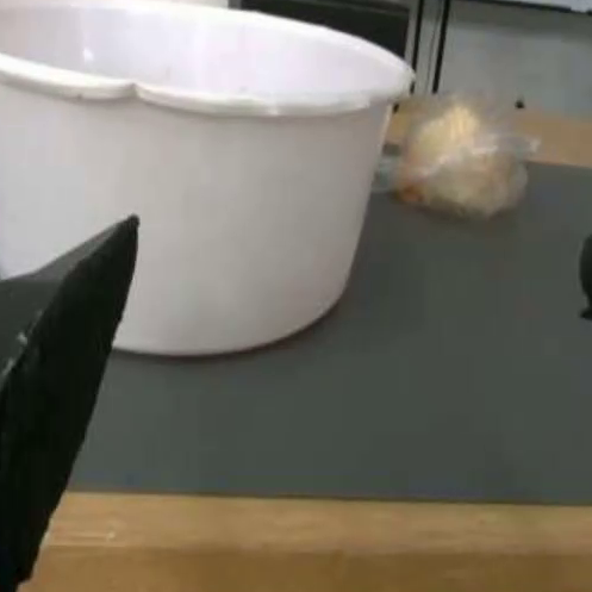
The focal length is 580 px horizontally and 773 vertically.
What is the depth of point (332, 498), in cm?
20.6
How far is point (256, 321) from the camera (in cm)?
25.1
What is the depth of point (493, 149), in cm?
41.6
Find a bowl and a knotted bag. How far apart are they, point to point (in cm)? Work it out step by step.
Bowl: at (182, 180), depth ≈ 20.8 cm
Knotted bag: at (455, 161), depth ≈ 41.0 cm
Offset across the image ≈ 15.1 cm
Depth offset = 41.0 − 20.8 = 20.2 cm
Distance = √(offset across the image² + depth offset²) = √(15.1² + 20.2²) = 25.2 cm
